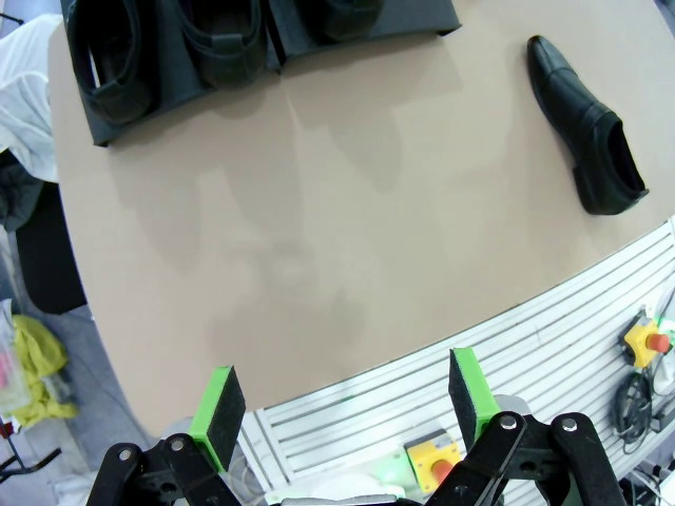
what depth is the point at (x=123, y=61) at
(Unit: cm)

30.2 cm.

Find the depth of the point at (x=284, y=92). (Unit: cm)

41.1 cm.

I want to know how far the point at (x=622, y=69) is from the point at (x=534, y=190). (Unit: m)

0.351 m.

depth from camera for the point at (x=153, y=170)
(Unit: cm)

39.3 cm.

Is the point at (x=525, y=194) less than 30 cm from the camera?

No.

